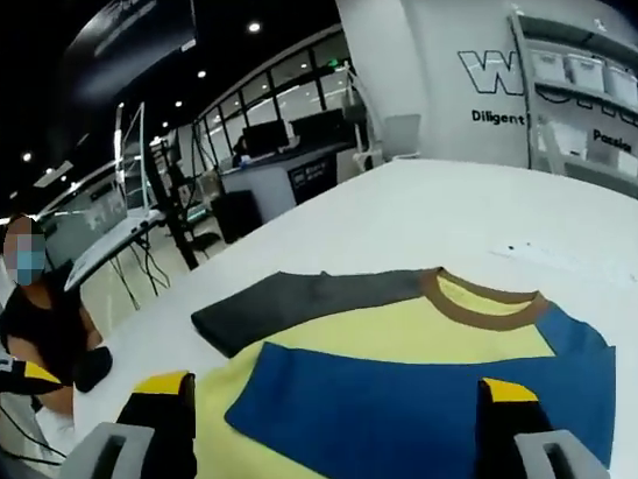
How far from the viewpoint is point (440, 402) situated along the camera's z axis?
0.125 meters

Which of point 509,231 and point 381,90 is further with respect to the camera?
point 381,90

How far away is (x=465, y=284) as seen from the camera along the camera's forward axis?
0.729ft

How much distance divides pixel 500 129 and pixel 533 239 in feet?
7.276

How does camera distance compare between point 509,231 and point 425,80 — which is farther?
point 425,80

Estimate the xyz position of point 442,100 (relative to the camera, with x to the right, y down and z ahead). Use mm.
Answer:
(1171, -1400, 1910)

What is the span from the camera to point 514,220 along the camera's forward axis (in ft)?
1.053

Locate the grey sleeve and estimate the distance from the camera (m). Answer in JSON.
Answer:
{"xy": [295, 302], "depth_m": 0.266}

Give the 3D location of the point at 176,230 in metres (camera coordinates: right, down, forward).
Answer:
(-0.405, -0.037, 0.616)

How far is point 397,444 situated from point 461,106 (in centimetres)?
258.2

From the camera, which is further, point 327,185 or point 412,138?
point 327,185

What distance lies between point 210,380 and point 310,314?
0.122 meters

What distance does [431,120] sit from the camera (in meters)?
2.010

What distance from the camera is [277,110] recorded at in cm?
381.1

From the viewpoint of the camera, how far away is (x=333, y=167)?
2.279 m

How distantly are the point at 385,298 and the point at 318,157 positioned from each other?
6.852 feet

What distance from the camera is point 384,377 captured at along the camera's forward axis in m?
0.159

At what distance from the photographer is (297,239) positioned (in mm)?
438
